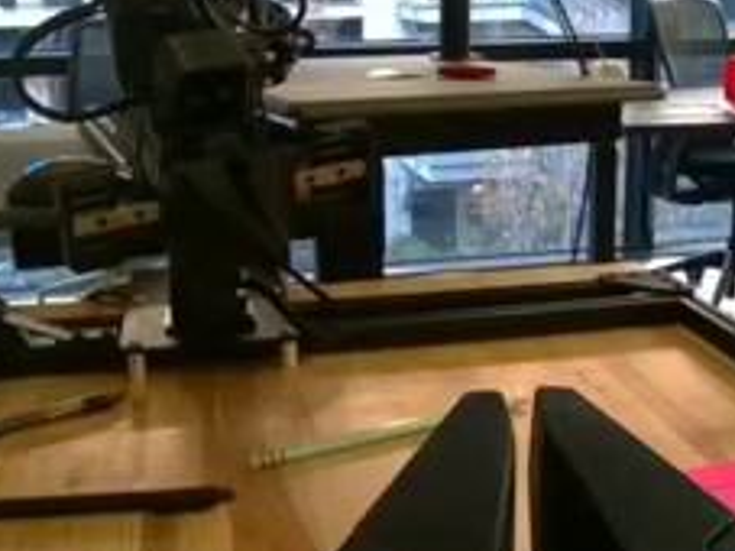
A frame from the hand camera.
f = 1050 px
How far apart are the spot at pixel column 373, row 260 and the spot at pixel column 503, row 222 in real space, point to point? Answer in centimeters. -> 237.4 centimeters or so.
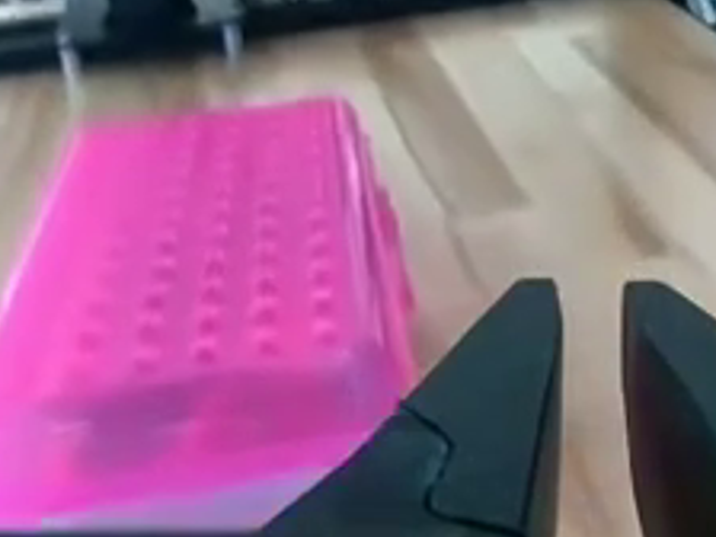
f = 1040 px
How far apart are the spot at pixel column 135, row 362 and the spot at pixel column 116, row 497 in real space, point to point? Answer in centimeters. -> 3.7 centimeters or so.
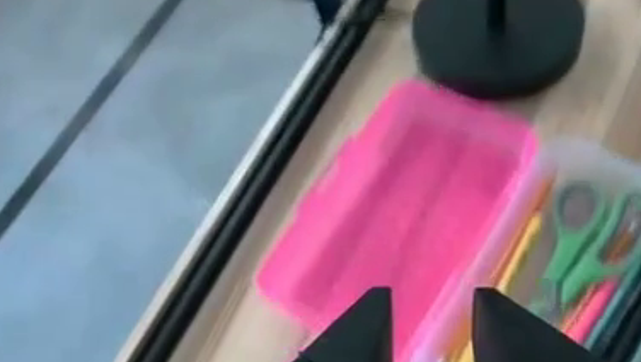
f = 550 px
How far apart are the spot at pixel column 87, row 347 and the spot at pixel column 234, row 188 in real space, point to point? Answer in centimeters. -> 123.9 centimeters or so.
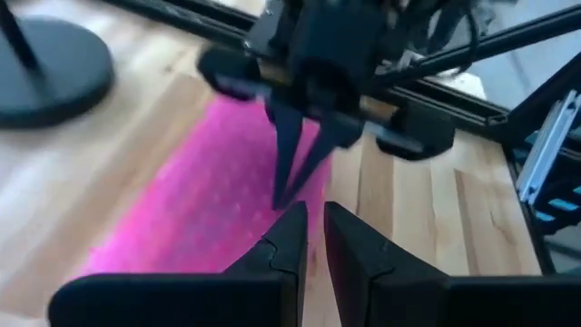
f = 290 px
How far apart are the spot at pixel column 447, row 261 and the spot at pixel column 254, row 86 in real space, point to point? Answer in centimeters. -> 27.1 centimeters or so.
